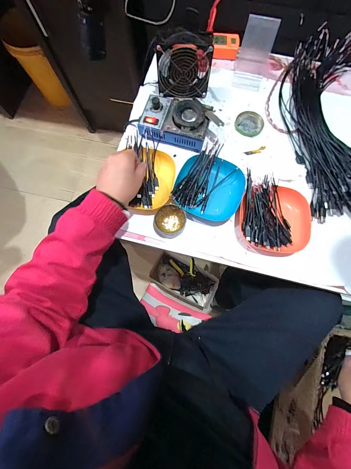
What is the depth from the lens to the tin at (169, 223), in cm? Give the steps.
Opposite edges: (169, 203), (169, 238)
Real size across the line of sight ≈ 7.2 cm
Size in the image = 238 - 203 = 35 px
Focal length ≈ 210 px
Depth = focal length × real size / size in the image = 210 × 7.2 / 35 = 43.2 cm
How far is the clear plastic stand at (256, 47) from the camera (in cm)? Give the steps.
Opposite edges: (266, 16), (244, 89)
Real size across the line of sight ≈ 18.1 cm
Size in the image = √((266 - 244)² + (89 - 16)²) = 76 px
Depth = focal length × real size / size in the image = 210 × 18.1 / 76 = 50.0 cm
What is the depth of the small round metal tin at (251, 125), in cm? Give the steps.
Opposite edges: (234, 124), (264, 124)
Real size across the line of sight ≈ 7.2 cm
Size in the image = 264 - 234 = 30 px
Depth = focal length × real size / size in the image = 210 × 7.2 / 30 = 50.4 cm
